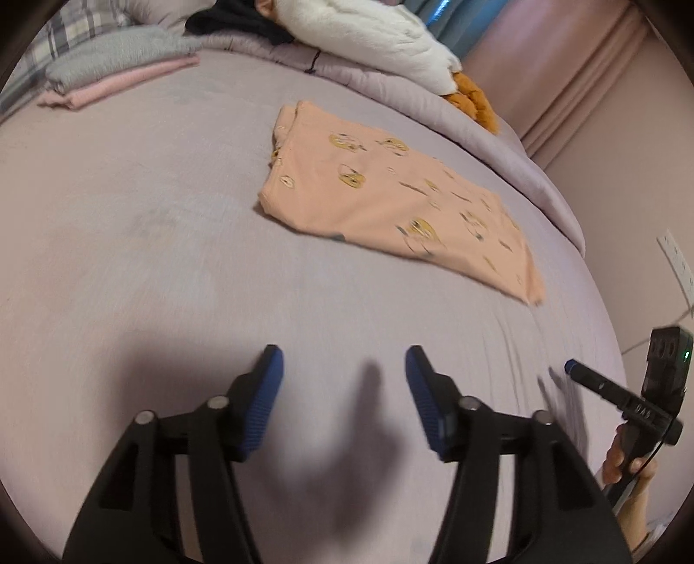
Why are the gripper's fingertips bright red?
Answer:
They aren't red; the fingertips are blue.
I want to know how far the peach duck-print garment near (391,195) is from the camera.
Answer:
Around 0.230 meters.
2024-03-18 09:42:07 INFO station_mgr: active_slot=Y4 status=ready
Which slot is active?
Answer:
The active slot is Y4.
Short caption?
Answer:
Gripper facing folded peach fabric on a bed
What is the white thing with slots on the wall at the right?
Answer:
It looks like a power outlet strip.
